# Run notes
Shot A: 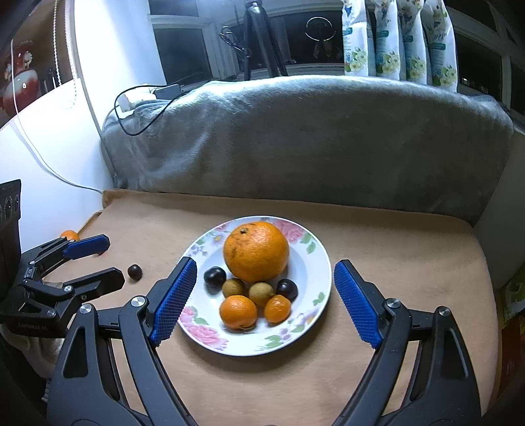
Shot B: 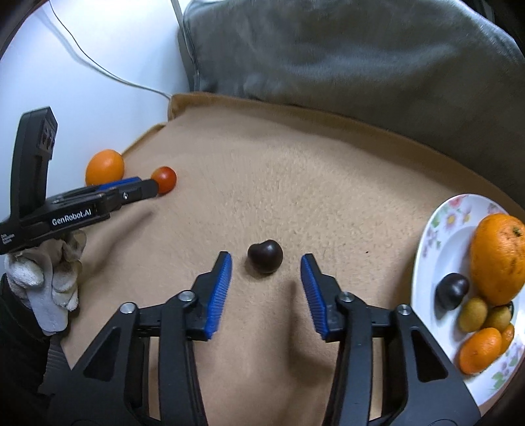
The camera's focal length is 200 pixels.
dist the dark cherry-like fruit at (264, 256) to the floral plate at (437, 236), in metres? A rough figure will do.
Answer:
Around 0.13 m.
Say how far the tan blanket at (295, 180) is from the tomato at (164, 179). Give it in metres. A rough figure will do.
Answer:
Looks like 0.14 m.
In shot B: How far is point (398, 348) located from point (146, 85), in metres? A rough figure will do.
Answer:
Around 0.43 m.
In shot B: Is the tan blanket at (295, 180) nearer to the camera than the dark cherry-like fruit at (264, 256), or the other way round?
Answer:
It looks like the dark cherry-like fruit is nearer.
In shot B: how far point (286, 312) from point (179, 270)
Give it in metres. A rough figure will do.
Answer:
Approximately 0.09 m.
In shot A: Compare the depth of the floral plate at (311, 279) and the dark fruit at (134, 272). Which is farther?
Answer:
the dark fruit
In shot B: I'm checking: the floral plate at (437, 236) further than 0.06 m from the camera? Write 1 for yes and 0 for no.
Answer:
1
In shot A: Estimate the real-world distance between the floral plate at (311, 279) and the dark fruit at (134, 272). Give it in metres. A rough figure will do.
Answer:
About 0.25 m, straight-line.
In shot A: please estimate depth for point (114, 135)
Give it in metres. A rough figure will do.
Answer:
0.37 m from the camera.
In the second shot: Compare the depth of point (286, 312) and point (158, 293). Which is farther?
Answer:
My answer is point (158, 293).
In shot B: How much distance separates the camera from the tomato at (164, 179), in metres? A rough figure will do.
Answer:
About 0.20 m from the camera.
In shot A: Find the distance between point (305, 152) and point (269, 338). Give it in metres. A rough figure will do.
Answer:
They're about 0.21 m apart.
